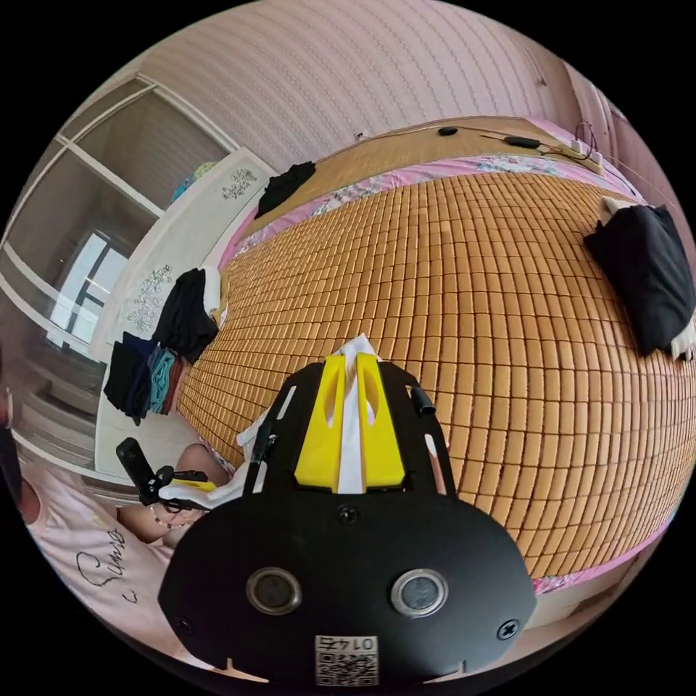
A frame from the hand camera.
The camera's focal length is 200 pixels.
**Would you say pixel column 522, row 388 lies more than 8.6 centimeters from where the camera is? Return a boolean.**
True

**Find the distance between pixel column 343, row 273 and the camera. Round it. Reply in plain English.**
43 centimeters.

**is pixel column 337, row 197 nearer to camera compared to pixel column 346, row 220
Return a boolean.**
False

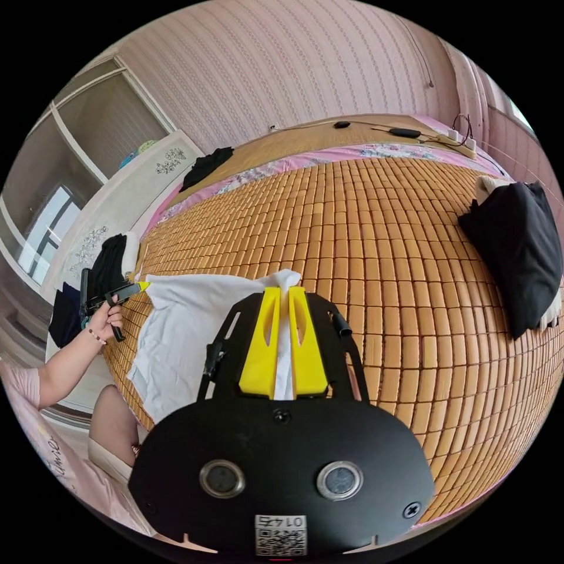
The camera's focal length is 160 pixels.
**Would you say pixel column 392, row 198 lies more than 40 centimeters from where the camera is? Return a boolean.**
False

**Find the distance between pixel column 386, row 378 and the camera. Round it. Reply in plain English.**
15 centimeters.

**is pixel column 366, row 177 nearer to camera compared to pixel column 225, row 371
Return a boolean.**
False

